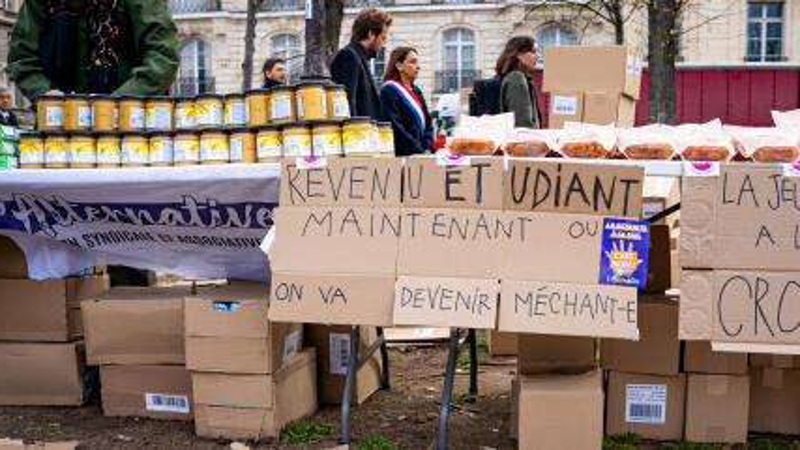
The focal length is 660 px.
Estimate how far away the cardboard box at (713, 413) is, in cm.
253.7
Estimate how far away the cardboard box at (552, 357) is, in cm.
252.3
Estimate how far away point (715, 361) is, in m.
2.521
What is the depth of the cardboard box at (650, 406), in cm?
257.4
